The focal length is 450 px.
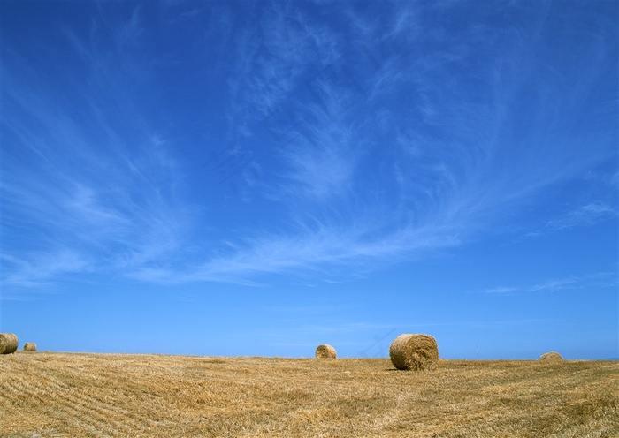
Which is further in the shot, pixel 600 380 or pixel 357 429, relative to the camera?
pixel 600 380

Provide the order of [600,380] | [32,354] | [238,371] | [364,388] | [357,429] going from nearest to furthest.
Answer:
[357,429]
[600,380]
[364,388]
[238,371]
[32,354]

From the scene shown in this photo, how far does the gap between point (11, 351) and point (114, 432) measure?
2398 centimetres

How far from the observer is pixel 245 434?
909 cm

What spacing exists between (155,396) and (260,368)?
7.83 m

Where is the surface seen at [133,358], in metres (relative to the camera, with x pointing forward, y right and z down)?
(24.78, -9.69, 7.69)

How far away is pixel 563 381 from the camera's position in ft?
41.9

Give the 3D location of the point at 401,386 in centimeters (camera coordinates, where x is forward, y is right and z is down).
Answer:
(1461, 301, 545)

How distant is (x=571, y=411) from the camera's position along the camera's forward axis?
8711mm

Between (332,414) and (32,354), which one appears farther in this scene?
(32,354)

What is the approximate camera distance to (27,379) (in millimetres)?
14625

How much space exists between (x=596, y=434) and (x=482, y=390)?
18.0ft

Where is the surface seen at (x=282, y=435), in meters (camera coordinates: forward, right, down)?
(8.93, -0.54, 4.32)

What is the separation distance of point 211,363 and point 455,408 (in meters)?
15.4

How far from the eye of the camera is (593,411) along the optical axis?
8391 mm

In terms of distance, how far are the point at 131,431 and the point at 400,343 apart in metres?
13.2

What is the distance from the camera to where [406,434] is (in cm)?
855

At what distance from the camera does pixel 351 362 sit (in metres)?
24.4

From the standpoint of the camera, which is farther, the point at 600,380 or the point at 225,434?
the point at 600,380

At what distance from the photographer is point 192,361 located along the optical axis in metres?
23.6

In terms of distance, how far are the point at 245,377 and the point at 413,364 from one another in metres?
7.79

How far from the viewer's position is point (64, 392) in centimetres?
1304

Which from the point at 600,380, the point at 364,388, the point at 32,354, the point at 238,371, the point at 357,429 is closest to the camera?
the point at 357,429
